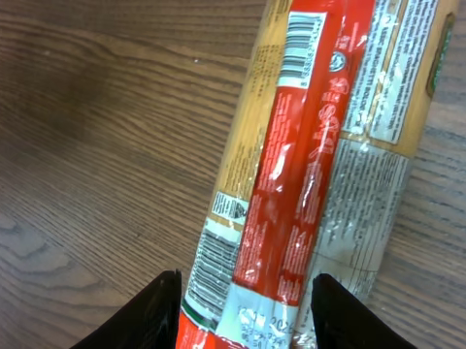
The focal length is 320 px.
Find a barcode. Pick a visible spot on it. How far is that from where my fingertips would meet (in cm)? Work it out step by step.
Where the fingertips would meet: pixel (248, 288), depth: about 9.5 cm
Barcode: pixel (306, 22), depth: about 12.7 cm
Forward = object depth - fingertip depth = 12.7 - 9.5 = 3.2 cm
Right of the fingertips: about 2.3 cm
Down from the fingertips: about -9.6 cm
Distance = sqrt(forward^2 + right^2 + down^2) = sqrt(3.2^2 + 2.3^2 + (-9.6)^2) = 10.4 cm
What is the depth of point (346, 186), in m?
0.126
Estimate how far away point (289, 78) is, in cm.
12.6
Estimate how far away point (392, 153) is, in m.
0.123
